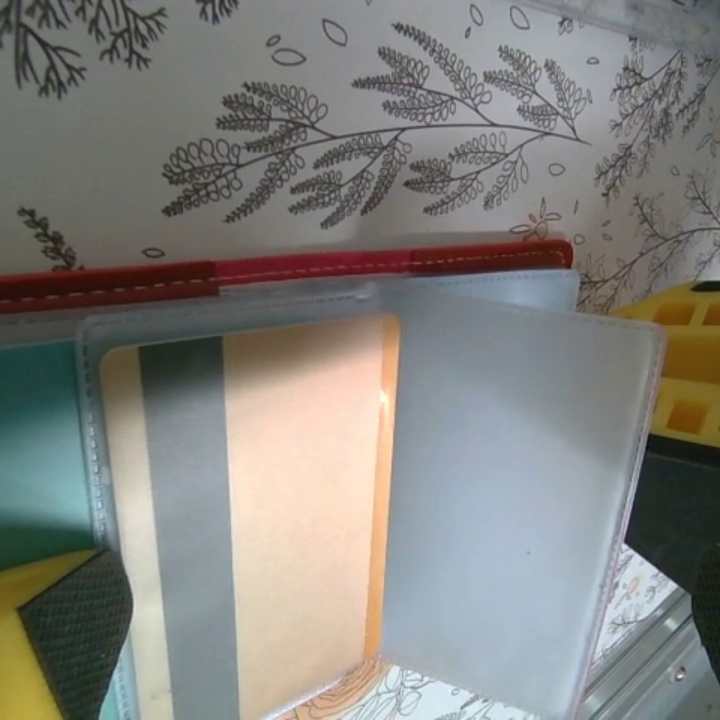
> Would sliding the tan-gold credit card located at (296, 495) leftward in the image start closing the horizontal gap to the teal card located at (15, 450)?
yes
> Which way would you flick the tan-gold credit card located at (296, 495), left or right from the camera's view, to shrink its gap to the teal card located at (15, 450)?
left
